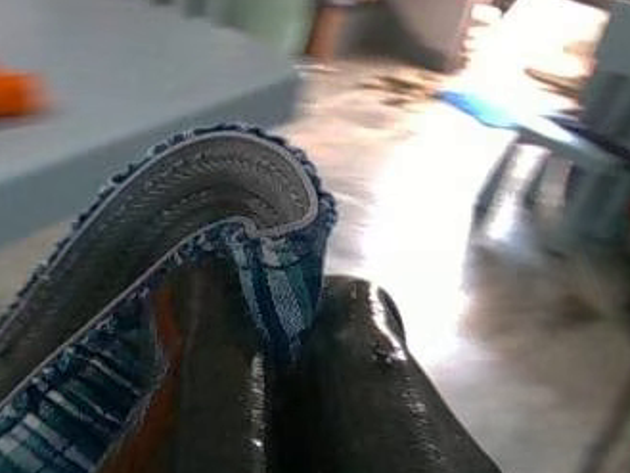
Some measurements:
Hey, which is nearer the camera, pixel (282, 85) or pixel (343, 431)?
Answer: From the camera's viewpoint, the closer of pixel (282, 85) and pixel (343, 431) is pixel (343, 431).
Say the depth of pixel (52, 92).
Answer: Looking through the camera, pixel (52, 92) is about 0.473 meters away.
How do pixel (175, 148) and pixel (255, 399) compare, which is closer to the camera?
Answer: Between pixel (175, 148) and pixel (255, 399), the one more in the foreground is pixel (255, 399).
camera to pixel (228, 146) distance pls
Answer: The depth of pixel (228, 146) is 0.109 meters.
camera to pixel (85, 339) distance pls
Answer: From the lens, pixel (85, 339) is about 0.112 meters away.
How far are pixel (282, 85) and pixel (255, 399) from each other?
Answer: Pixel (282, 85) and pixel (255, 399) sit about 0.537 meters from each other.
